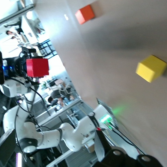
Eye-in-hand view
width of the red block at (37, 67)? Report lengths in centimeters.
6.2 cm

